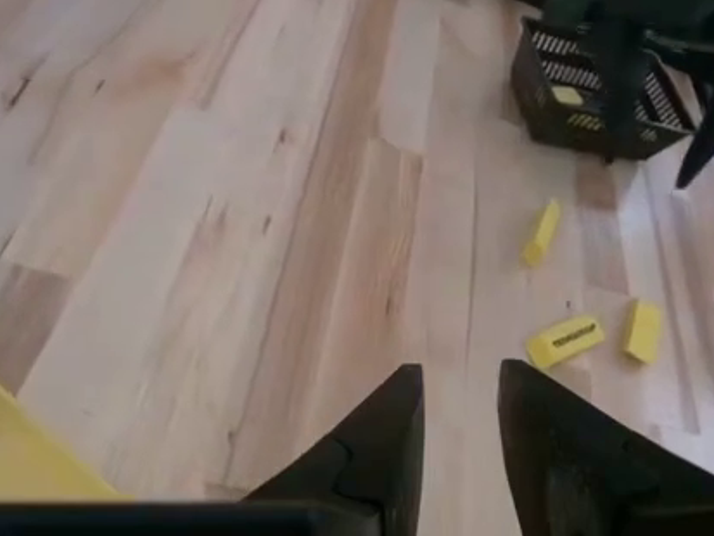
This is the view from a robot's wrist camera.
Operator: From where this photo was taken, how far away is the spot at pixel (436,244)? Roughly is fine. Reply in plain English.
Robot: The camera is 39 centimetres from the spot at pixel (436,244).
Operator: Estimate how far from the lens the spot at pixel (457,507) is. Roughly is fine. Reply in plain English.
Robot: That's 29 centimetres.
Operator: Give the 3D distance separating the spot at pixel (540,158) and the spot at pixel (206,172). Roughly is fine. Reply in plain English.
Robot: Close to 28 centimetres.
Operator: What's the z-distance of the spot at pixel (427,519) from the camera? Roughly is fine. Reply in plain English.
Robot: That's 28 centimetres.
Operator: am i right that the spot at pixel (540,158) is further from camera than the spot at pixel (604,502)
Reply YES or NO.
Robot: YES
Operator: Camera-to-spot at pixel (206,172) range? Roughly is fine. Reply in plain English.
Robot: The depth is 37 centimetres.
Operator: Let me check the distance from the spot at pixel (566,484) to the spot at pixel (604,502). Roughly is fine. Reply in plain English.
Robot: Straight line: 1 centimetre.
